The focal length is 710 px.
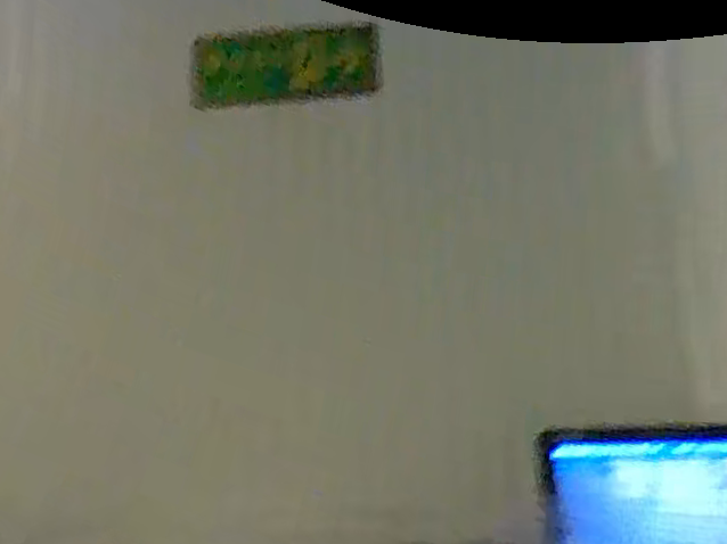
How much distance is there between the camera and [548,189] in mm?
1016

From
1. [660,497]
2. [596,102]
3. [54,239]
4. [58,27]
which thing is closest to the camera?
[660,497]

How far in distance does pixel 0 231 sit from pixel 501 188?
834mm

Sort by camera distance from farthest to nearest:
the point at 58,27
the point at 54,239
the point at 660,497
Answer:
the point at 54,239 > the point at 58,27 > the point at 660,497

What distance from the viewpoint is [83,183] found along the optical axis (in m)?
1.27

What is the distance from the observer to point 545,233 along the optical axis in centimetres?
102.0

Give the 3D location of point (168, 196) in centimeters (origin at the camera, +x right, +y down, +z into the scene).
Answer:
(-37.1, -14.4, 134.0)

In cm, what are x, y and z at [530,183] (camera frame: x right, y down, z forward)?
(24.1, -12.7, 101.7)

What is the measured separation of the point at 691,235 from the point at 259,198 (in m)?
0.66

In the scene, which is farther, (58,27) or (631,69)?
(58,27)

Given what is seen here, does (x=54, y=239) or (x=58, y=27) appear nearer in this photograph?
(x=58, y=27)

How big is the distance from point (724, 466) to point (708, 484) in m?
0.02

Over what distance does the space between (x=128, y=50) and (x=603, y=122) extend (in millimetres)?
792

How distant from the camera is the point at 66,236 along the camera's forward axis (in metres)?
1.26

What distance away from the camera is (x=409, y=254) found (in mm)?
1043

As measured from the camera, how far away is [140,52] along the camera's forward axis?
1.23 metres

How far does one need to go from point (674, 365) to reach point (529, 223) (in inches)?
11.36

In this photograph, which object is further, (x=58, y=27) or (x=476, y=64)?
(x=58, y=27)

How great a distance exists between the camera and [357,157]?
1.06m

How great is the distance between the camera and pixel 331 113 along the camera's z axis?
107.0 cm

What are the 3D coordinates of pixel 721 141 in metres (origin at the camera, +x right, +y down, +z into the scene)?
(0.548, -0.200, 1.080)

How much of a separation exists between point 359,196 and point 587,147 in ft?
1.12

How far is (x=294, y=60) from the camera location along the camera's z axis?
3.458 feet
